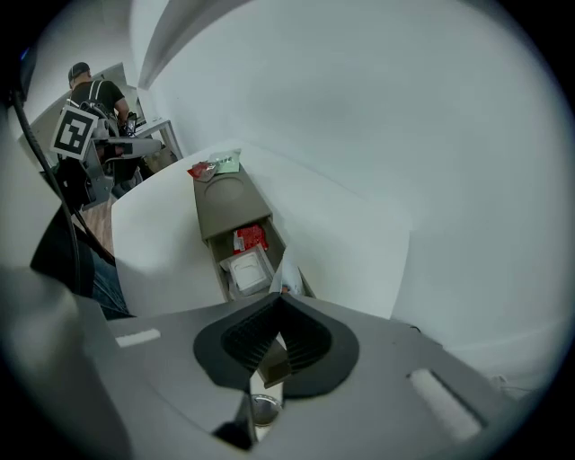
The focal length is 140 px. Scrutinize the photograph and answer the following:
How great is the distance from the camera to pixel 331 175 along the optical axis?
15.76 inches

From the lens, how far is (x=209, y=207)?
220 millimetres

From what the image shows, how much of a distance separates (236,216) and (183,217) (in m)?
0.180

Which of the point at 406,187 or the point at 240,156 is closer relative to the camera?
the point at 406,187

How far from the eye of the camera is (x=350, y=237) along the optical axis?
0.956 ft

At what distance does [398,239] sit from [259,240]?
1.146ft

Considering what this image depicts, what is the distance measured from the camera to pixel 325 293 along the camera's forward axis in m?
0.222

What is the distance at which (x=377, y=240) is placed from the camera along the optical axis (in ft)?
0.958

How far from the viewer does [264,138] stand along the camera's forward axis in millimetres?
477

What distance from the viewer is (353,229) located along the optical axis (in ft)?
1.000

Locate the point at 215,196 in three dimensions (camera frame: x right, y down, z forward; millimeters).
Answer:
(-132, -57, 236)

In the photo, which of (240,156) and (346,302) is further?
(240,156)

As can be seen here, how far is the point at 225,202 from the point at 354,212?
1.012 feet

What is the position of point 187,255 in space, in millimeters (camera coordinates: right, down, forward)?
(-195, 57, 234)

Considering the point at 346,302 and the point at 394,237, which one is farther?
the point at 394,237

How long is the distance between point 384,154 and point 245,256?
0.376m

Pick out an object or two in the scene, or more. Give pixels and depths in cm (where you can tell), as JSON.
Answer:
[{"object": "thin pale packet", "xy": [288, 276]}, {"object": "white square packet", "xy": [247, 270], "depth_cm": 20.5}]

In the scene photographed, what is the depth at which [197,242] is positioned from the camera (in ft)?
0.829
